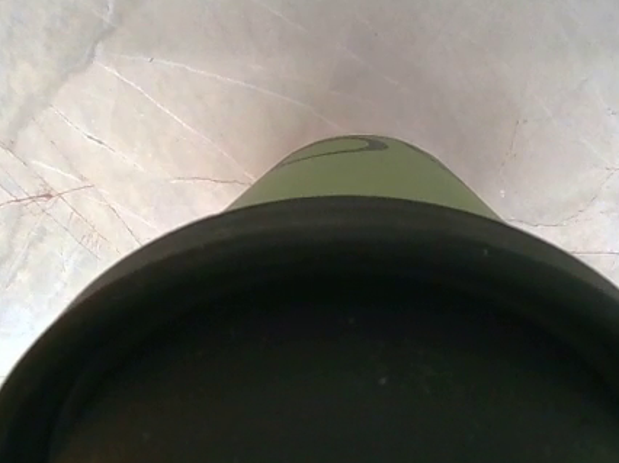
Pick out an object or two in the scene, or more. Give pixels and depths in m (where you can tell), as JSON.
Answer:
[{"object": "black lid", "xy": [361, 366], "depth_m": 0.051}, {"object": "takeout coffee", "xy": [363, 180]}, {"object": "table", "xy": [114, 18], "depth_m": 0.152}]

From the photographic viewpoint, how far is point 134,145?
0.540 ft

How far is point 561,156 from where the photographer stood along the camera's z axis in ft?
0.51

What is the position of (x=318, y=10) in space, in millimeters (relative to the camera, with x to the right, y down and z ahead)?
(3, -57, 147)

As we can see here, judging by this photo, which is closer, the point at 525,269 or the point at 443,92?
the point at 525,269

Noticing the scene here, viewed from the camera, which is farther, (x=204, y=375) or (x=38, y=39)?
(x=38, y=39)

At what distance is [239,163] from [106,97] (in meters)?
0.04

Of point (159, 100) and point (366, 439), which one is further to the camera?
point (159, 100)

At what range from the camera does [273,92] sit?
0.510ft

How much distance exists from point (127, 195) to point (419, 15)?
0.10 meters

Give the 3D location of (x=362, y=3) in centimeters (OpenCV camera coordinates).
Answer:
(1.4, -5.9, 14.5)

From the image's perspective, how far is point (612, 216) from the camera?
15.9 cm

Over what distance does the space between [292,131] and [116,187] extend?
0.06 m

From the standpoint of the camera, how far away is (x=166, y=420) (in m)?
0.05

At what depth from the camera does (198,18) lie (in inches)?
5.92

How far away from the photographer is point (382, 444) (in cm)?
4.5

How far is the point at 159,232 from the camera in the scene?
0.17m
